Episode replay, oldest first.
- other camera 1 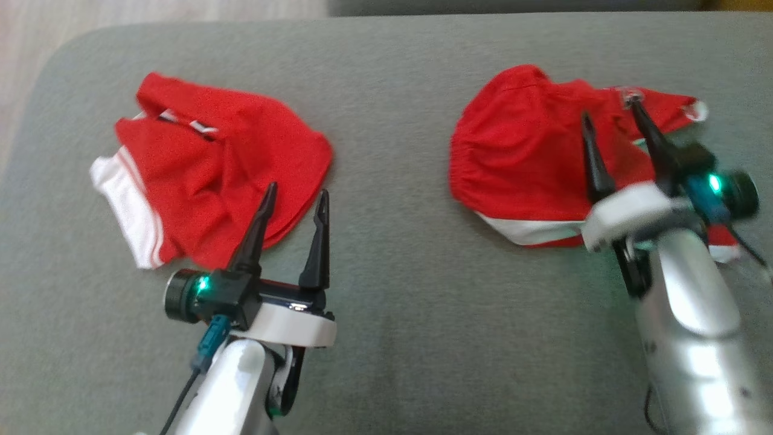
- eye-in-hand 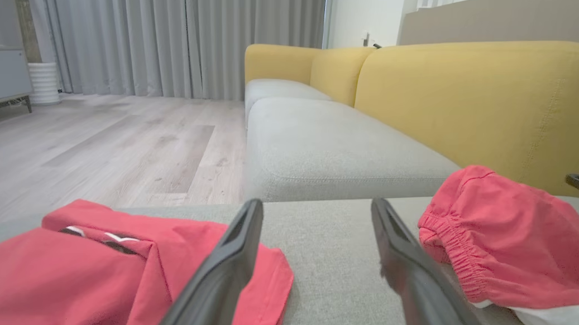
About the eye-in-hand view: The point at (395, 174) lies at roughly 24.2 inches from the camera.
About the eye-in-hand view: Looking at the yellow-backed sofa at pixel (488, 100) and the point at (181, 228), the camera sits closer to the point at (181, 228).
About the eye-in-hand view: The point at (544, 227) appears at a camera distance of 8.3 inches.
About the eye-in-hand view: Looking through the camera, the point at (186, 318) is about 2.2 inches away.
